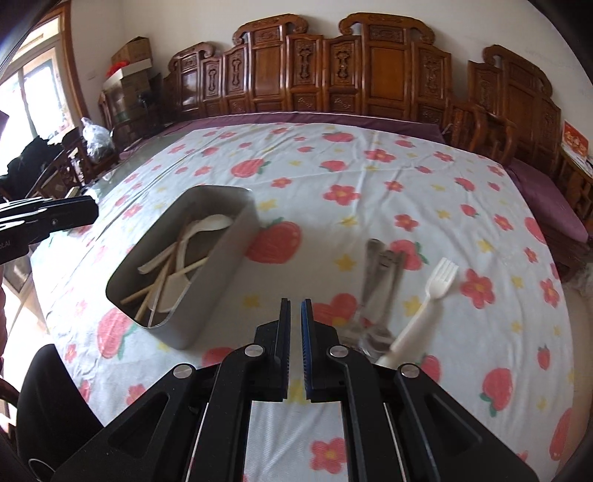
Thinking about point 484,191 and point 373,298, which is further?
point 484,191

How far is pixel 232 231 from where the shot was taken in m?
0.239

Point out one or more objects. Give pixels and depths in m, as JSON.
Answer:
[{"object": "grey metal box", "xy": [230, 237], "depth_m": 0.238}, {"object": "white plastic fork", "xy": [437, 286], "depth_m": 0.218}]

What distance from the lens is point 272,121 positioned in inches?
40.47

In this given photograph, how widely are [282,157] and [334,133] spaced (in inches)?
7.33

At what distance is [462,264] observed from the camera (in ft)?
0.771

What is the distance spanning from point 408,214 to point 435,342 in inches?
7.51

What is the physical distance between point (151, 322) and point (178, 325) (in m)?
0.042

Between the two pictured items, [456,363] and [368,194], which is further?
[368,194]

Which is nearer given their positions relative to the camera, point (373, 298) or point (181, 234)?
point (373, 298)

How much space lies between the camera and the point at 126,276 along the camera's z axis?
225mm

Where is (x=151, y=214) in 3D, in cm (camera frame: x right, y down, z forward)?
(-27.8, -6.8, 37.5)

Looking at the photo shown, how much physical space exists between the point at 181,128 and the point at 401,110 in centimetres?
138.9

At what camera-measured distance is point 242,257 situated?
0.896ft

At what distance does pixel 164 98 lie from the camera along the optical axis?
141.8 cm

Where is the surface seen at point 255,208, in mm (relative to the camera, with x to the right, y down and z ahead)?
(-50, -51, 277)

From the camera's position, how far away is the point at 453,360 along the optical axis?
163mm

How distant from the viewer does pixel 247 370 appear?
0.228 ft
